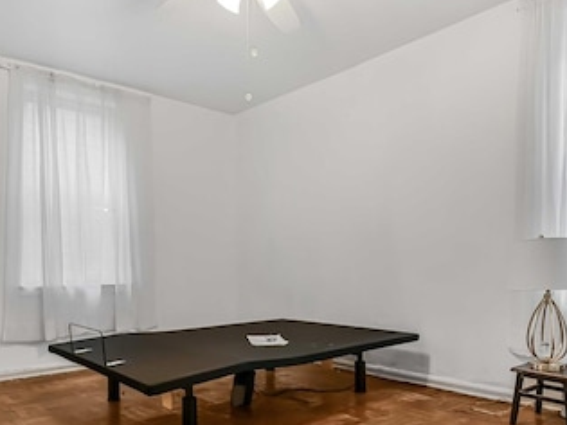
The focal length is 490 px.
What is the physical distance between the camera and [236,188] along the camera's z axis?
5.71 m

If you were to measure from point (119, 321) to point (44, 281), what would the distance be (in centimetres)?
76

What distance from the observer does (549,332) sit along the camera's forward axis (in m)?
2.88

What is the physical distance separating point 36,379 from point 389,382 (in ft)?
9.41

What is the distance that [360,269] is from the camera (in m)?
4.23

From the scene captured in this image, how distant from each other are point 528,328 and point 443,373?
0.85m

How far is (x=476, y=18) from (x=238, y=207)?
3064 mm

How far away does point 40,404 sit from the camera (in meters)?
3.19

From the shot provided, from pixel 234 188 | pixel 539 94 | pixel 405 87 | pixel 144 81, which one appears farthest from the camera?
pixel 234 188

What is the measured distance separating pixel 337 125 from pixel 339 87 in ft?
1.09

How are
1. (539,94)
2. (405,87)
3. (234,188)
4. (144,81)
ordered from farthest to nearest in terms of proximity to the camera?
(234,188) → (144,81) → (405,87) → (539,94)

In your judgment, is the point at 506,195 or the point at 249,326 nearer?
the point at 506,195

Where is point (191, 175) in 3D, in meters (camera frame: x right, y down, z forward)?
(-0.98, -0.36, 5.37)

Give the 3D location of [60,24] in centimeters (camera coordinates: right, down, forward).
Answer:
(-157, -129, 372)

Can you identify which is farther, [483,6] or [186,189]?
[186,189]

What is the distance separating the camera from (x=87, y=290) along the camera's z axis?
4.33 m

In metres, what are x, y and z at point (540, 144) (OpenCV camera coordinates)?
(1.58, -0.40, 3.05)

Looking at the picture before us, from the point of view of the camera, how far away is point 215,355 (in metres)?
2.82

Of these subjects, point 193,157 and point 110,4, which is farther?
point 193,157

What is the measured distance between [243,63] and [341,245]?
1.78 metres

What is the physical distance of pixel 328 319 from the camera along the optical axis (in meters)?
4.49

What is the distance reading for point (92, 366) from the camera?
8.76 feet

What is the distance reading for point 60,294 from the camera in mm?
4168
